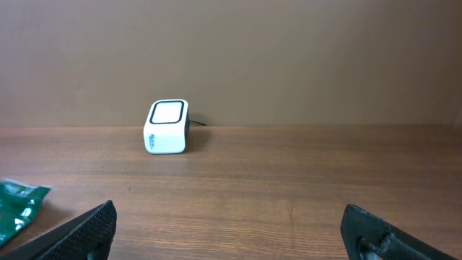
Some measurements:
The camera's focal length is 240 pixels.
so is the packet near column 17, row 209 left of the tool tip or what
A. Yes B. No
A
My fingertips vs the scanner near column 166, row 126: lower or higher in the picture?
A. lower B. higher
A
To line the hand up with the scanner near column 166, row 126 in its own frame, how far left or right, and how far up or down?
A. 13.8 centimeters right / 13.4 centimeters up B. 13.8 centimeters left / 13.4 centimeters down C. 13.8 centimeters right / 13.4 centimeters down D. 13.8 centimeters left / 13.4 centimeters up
B
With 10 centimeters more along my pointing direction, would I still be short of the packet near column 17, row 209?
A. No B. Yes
B
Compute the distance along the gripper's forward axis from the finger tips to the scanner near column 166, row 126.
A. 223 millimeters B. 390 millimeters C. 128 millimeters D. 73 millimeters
B
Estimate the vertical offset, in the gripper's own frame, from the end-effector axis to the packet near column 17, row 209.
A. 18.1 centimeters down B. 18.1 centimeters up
A
